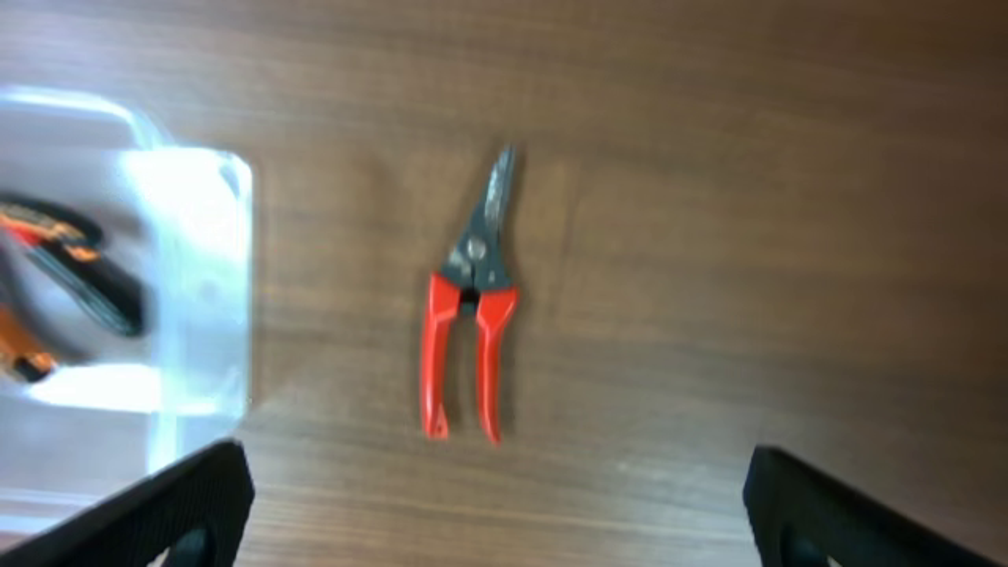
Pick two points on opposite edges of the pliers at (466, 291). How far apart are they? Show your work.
Actual size ≈ 5.1 cm
Edges: (428, 287), (517, 298)
Apparent size = √((517 - 428)² + (298 - 287)²) = 90 px
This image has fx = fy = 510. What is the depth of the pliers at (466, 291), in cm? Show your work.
Depth = focal length × actual size / apparent size = 510 × 5.1 / 90 = 28.9 cm
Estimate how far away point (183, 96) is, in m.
0.288
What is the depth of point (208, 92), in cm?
28.8
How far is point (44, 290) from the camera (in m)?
0.304
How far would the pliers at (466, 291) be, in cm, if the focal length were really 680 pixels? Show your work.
Depth = focal length × actual size / apparent size = 680 × 5.1 / 90 = 38.5 cm
